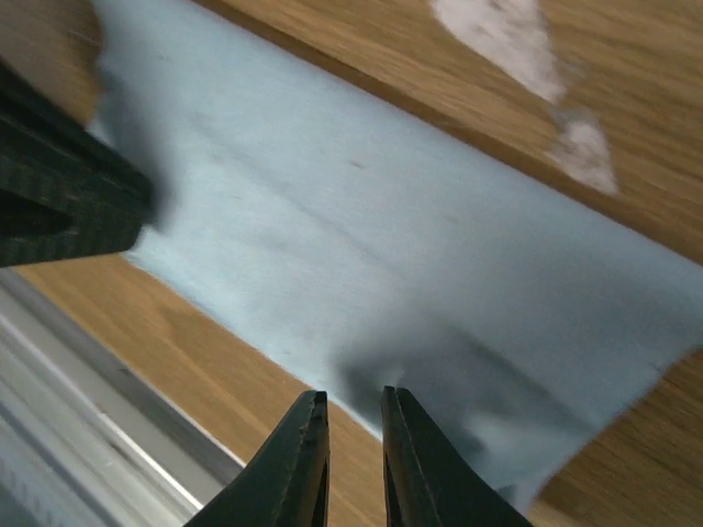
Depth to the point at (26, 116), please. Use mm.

~92 millimetres

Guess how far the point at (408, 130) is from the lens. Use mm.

~77 millimetres

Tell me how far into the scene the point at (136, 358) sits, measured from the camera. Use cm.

~14.5 centimetres

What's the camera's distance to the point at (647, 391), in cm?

~7.2 centimetres

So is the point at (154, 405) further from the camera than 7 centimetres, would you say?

Yes

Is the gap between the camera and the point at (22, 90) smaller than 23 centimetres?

Yes

